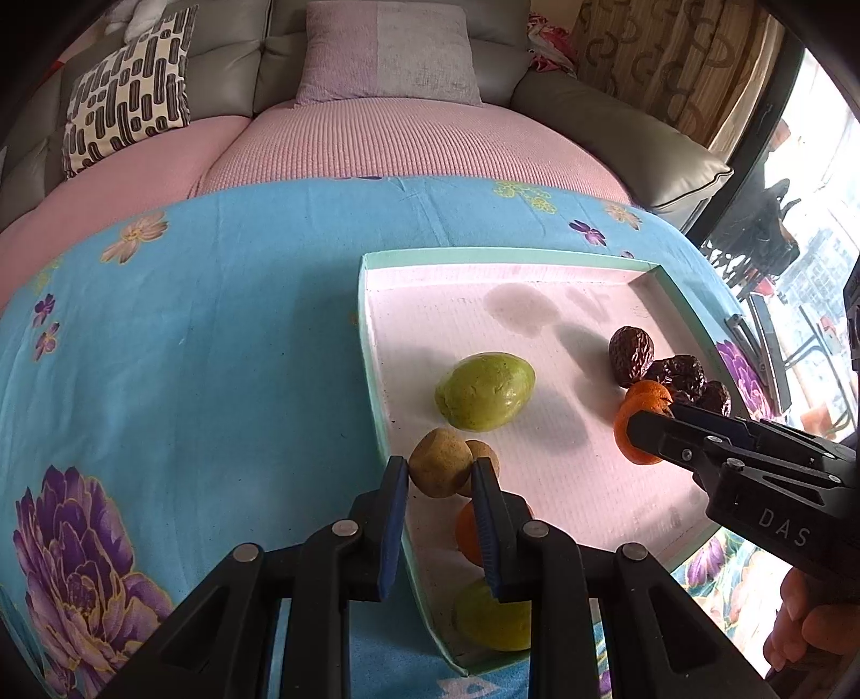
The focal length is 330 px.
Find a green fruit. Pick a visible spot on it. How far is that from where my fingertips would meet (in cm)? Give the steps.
Where the fingertips would meet: at (435, 465), depth ≈ 13.1 cm
Green fruit: at (482, 394), depth ≈ 14.7 cm
Ahead = object depth - fingertip depth = 14.7 - 13.1 = 1.6 cm
Right of the fingertips ≈ 2.1 cm
Down from the fingertips ≈ -2.8 cm
Total distance = √(ahead² + right² + down²) = √(1.6² + 2.1² + (-2.8)²) = 3.8 cm
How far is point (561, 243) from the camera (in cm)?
29.2
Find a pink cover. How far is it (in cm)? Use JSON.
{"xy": [383, 137], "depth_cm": 36.6}
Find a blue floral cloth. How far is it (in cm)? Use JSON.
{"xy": [183, 406], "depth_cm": 15.1}
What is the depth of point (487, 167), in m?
0.378
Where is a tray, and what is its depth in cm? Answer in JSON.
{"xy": [437, 307], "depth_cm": 21.6}
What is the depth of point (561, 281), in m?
0.256
